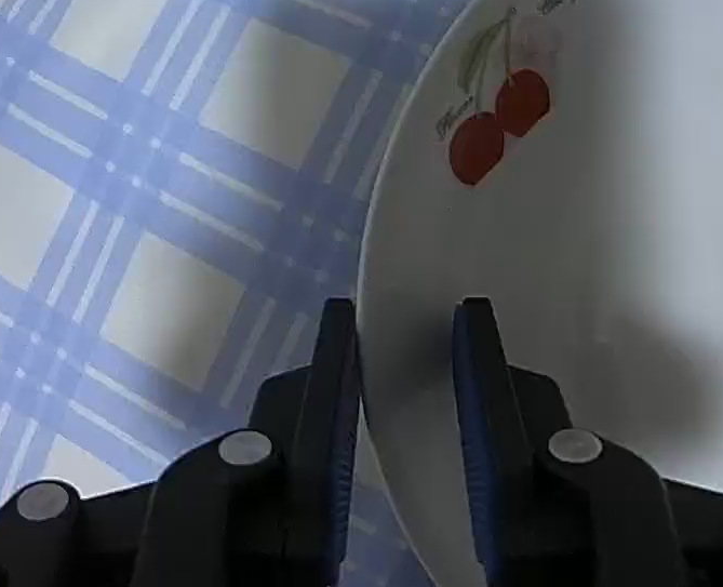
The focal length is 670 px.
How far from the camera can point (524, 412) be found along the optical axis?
90 millimetres

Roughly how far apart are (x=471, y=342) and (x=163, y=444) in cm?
8.5

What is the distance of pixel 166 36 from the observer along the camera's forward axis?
0.152m

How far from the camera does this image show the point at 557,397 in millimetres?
94

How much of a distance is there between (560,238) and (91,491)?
127 mm

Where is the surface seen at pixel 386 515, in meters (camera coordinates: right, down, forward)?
(0.005, 0.050, 0.144)

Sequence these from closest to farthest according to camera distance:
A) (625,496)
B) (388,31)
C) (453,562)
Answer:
(625,496)
(453,562)
(388,31)

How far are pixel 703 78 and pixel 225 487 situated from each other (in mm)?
126

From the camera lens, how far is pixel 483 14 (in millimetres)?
115

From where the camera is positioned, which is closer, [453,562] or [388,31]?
[453,562]

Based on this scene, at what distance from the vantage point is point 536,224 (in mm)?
132

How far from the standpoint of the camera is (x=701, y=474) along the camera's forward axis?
0.134m

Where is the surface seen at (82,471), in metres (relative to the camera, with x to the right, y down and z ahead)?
(-0.069, 0.047, 0.154)

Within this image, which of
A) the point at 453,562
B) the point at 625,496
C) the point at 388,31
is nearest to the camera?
the point at 625,496

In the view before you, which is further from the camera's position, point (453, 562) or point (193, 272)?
point (193, 272)

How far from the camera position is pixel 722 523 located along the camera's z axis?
6.9cm

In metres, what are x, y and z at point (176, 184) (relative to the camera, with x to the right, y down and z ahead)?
(-0.044, -0.025, 0.152)

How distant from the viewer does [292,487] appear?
7.9 centimetres

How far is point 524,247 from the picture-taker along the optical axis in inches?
5.21

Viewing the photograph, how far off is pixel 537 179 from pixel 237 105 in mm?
71

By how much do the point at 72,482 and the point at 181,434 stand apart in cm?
3.4

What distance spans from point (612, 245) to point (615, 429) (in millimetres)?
40
